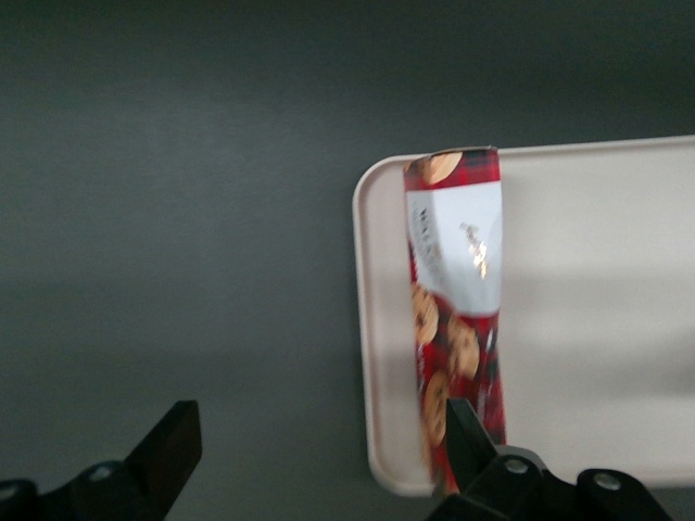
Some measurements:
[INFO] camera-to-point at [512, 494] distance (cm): 9
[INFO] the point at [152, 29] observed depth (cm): 31
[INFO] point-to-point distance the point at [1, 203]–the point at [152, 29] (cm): 18
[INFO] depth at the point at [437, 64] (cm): 31
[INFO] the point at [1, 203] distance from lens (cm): 33
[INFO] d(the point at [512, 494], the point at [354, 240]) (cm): 25
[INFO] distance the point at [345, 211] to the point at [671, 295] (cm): 26
